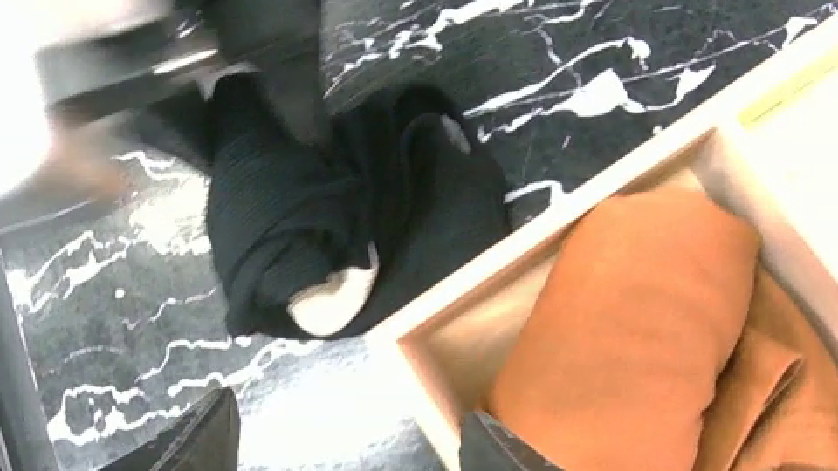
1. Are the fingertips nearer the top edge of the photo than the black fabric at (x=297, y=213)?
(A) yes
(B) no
B
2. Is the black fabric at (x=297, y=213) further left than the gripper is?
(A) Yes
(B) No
A
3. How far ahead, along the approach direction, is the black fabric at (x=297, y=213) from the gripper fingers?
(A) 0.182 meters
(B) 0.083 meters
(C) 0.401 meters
B
